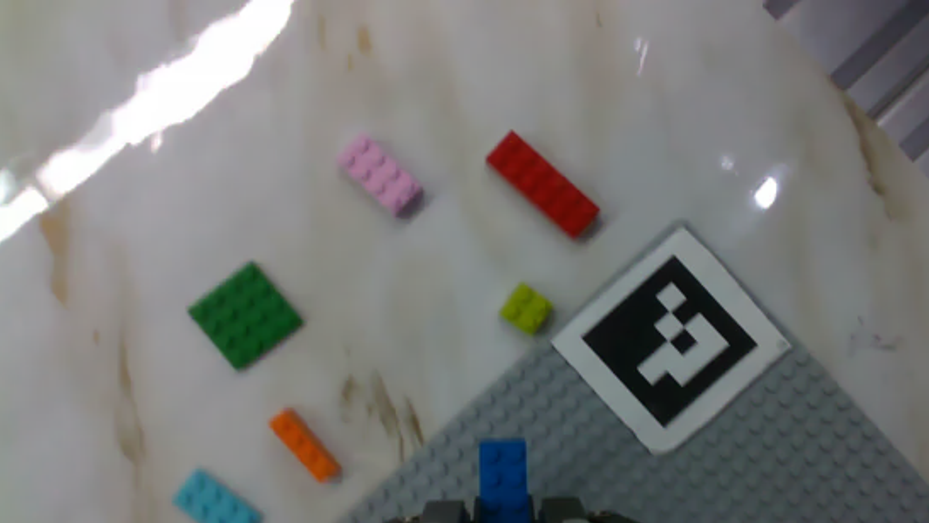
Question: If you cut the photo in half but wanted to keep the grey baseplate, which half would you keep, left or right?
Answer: right

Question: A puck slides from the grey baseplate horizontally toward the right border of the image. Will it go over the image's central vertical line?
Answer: no

